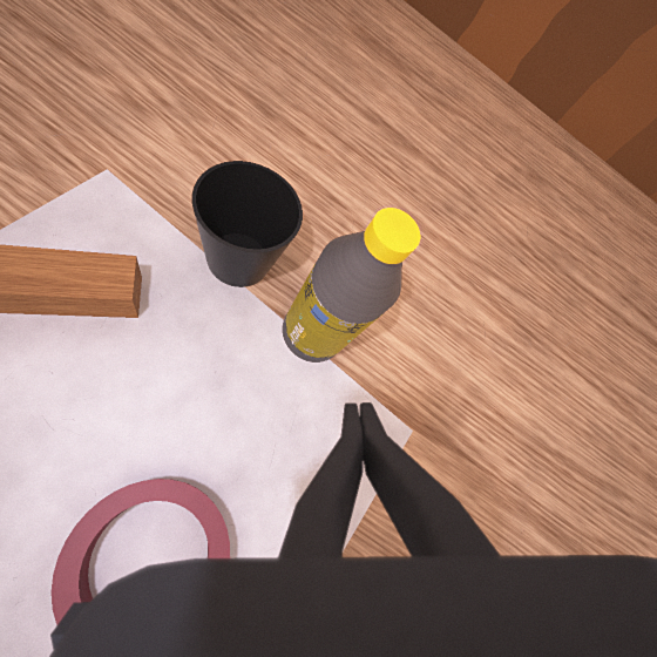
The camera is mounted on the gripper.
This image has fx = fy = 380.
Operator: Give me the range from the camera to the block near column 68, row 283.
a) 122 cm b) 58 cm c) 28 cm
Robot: c) 28 cm
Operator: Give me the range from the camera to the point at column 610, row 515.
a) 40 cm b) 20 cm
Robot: a) 40 cm
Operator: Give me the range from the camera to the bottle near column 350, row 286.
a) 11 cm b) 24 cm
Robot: b) 24 cm
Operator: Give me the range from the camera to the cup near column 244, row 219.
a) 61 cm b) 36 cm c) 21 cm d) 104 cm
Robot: b) 36 cm
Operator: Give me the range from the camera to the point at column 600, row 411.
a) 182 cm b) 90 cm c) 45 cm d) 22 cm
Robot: c) 45 cm
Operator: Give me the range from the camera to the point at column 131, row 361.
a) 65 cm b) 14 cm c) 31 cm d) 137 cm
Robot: c) 31 cm
